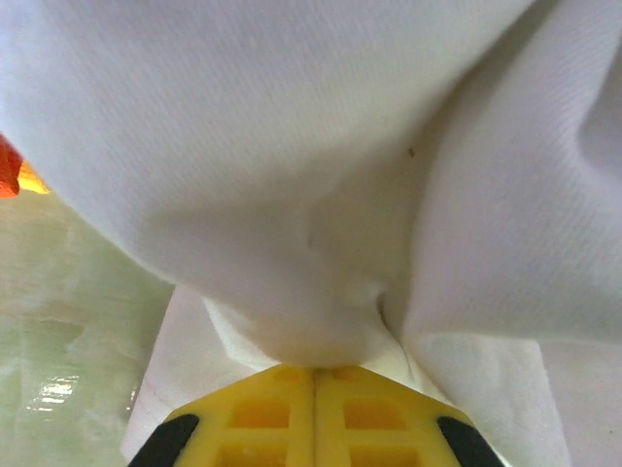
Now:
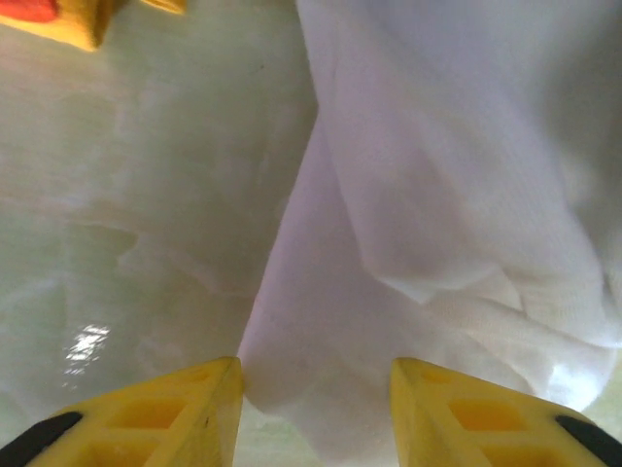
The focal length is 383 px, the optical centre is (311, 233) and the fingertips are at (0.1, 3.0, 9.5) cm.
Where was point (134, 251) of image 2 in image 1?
[81, 339]
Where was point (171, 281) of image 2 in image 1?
[113, 362]
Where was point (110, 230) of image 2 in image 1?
[61, 323]
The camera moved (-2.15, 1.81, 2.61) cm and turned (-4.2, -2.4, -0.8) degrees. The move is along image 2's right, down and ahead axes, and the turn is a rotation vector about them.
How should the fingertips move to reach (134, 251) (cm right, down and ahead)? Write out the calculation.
In image 1: (81, 339)
Lens distortion: small
Corrected for the turn = (81, 339) rotated by (4.2, 2.4, 0.8) degrees = (105, 304)
Parallax in y = 304 - 251 = 53 px
Pixels from centre = 304 - 233 = 71 px
Depth = (focal length · move down - pixels from centre · move ahead) / parallax = (383 · 1.81 - 71 · 2.61) / 53 = (693.23 - 185.31) / 53 = 507.92 / 53 = 9.6 cm
Right of the camera = (x - centre x) · depth / focal length = (134 - 311) · 9.6 / 383 = -4.4 cm
Down from the camera = (y - centre y) · depth / focal length = (251 - 233) · 9.6 / 383 = 0.5 cm
Offset = (right, down, depth) - fingertips = (-4.4, 0.5, 9.6) - (0.1, 3.0, 9.5) = (-4.5, -2.5, 0.1) cm
Would the fingertips close on that exact spot? no
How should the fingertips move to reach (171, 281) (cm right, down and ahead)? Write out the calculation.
In image 1: (113, 362)
Lens distortion: small
Corrected for the turn = (113, 362) rotated by (4.2, 2.4, 0.8) degrees = (135, 327)
Parallax in y = 327 - 281 = 46 px
Pixels from centre = 327 - 233 = 94 px
Depth = (focal length · move down - pixels from centre · move ahead) / parallax = (383 · 1.81 - 94 · 2.61) / 46 = (693.23 - 245.34) / 46 = 447.89 / 46 = 9.7 cm
Right of the camera = (x - centre x) · depth / focal length = (171 - 311) · 9.7 / 383 = -3.5 cm
Down from the camera = (y - centre y) · depth / focal length = (281 - 233) · 9.7 / 383 = 1.2 cm
Offset = (right, down, depth) - fingertips = (-3.5, 1.2, 9.7) - (0.1, 3.0, 9.5) = (-3.6, -1.8, 0.2) cm
Would the fingertips close on that exact spot? maybe
